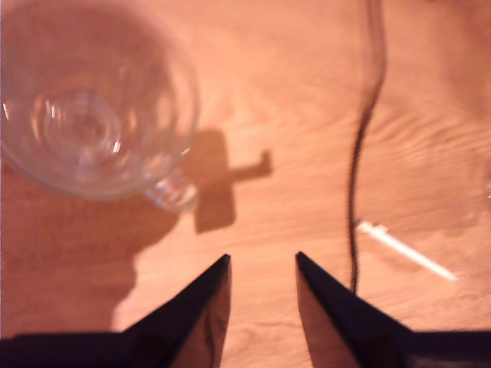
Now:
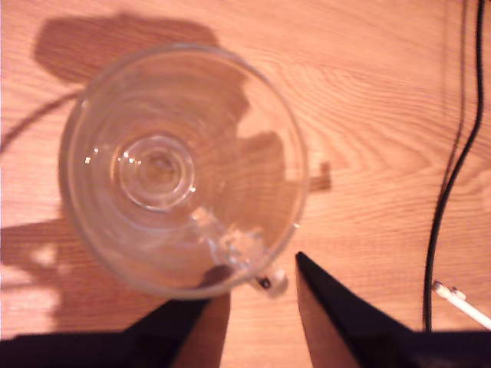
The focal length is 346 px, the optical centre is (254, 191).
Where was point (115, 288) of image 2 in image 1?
[57, 240]
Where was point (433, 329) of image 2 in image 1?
[361, 260]
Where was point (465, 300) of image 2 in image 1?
[386, 232]
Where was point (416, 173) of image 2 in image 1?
[333, 124]
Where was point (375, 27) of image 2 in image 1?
out of view
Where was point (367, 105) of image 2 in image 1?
[283, 64]
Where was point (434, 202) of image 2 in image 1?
[351, 148]
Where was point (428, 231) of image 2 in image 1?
[348, 174]
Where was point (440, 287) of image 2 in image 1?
[363, 223]
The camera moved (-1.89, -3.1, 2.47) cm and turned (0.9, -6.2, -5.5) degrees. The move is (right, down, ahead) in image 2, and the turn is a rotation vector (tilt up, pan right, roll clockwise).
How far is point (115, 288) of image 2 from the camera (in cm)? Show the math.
In image 1: (57, 240)
Lens distortion: small
Without the rotation = (57, 240) rotated by (-0.9, 6.2, 5.5) degrees = (100, 226)
Parallax in y = 226 − 288 = -62 px
Pixels from centre = 226 − 191 = 35 px
Depth = (focal length × move down − pixels from centre × move ahead) / parallax = (346 × (-3.1) − 35 × 2.47) / (-62) = (-1072.6 − 86.45) / (-62) = -1159.05 / (-62) = 18.7 cm
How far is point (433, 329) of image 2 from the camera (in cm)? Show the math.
In image 1: (361, 260)
Lens distortion: small
Without the rotation = (361, 260) rotated by (-0.9, 6.2, 5.5) degrees = (396, 281)
Parallax in y = 281 − 329 = -48 px
Pixels from centre = 281 − 191 = 90 px
Depth = (focal length × move down − pixels from centre × move ahead) / parallax = (346 × (-3.1) − 90 × 2.47) / (-48) = (-1072.6 − 222.3) / (-48) = -1294.9 / (-48) = 27.0 cm
